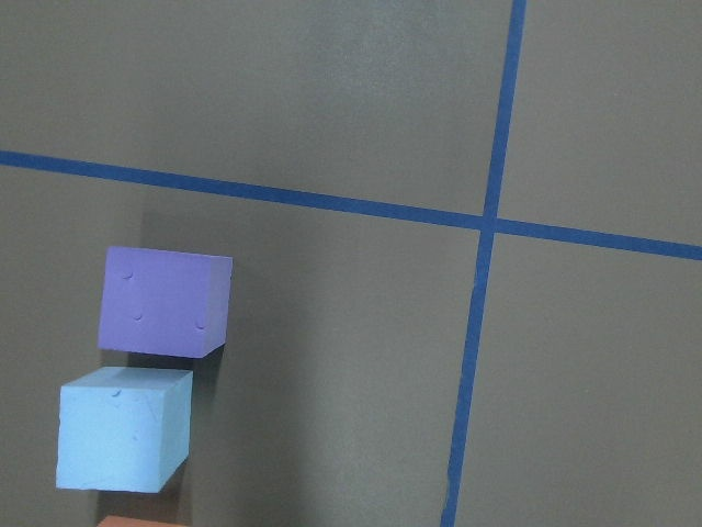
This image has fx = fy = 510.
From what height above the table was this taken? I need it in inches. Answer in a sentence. It's 14.1 in up.
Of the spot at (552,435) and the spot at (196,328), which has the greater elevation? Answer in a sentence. The spot at (196,328) is higher.
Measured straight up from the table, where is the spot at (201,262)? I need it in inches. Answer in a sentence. It's 2.4 in up.
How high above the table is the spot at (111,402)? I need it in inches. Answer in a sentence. It's 2.4 in up.
